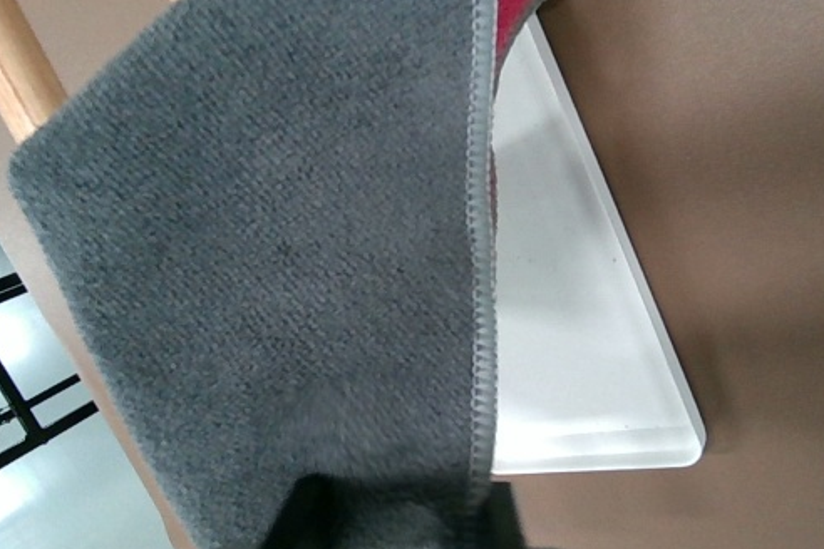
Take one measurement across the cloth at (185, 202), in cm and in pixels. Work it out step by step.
Actual span ≈ 11.1 cm
Edges: (9, 180), (492, 242)
Apparent span = √((492 − 9)² + (242 − 180)²) = 487 px
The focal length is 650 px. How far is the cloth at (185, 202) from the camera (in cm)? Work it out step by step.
Distance from the camera = focal length × actual span / apparent span = 650 × 11.1 / 487 = 14.8 cm
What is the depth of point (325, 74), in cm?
13.6
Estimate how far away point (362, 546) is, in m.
0.145
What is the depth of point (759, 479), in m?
0.232
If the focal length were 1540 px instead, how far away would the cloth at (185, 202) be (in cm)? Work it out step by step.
Distance from the camera = focal length × actual span / apparent span = 1540 × 11.1 / 487 = 35.1 cm
